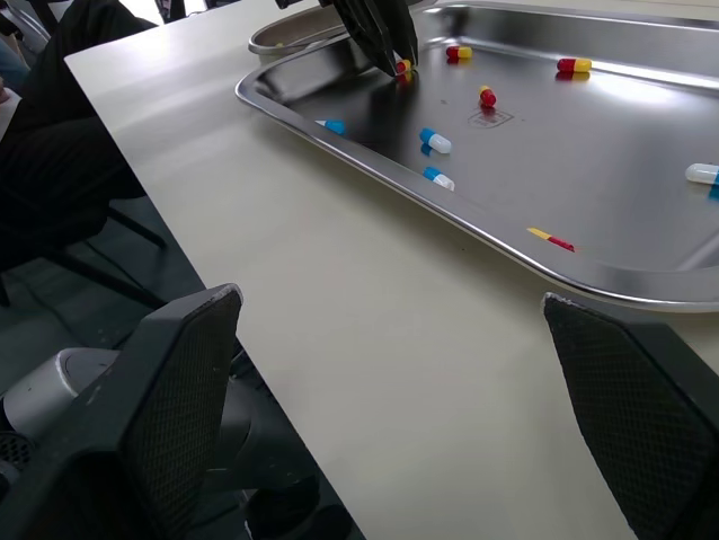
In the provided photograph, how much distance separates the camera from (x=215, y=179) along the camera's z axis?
0.256 meters

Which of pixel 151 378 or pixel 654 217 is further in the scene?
pixel 654 217

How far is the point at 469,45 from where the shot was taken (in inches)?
13.82

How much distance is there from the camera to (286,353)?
152 millimetres

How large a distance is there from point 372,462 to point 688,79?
276 millimetres

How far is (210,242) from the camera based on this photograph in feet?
0.685

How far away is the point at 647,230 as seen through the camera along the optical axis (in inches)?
6.51

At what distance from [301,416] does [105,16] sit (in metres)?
1.191

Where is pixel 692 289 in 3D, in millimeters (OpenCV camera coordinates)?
(87, 5, 113)

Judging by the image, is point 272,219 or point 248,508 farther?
point 248,508

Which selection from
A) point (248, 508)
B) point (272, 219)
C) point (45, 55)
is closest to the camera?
point (272, 219)

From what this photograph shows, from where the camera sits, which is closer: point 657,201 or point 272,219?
point 657,201

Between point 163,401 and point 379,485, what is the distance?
0.237 feet

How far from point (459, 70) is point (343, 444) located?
28.1cm

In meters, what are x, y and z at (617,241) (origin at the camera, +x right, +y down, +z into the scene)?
(0.097, -0.011, 0.163)

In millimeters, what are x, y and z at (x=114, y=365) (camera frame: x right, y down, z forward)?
(-36, 14, 64)

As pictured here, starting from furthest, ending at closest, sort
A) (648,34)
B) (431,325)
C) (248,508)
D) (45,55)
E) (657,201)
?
(45,55), (248,508), (648,34), (657,201), (431,325)

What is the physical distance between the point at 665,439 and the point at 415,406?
0.073 metres

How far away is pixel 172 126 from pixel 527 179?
0.262 meters

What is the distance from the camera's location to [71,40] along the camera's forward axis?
39.34 inches

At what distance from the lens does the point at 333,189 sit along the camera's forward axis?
225 mm

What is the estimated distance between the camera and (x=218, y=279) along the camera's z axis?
0.188 meters

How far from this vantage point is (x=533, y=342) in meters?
0.137
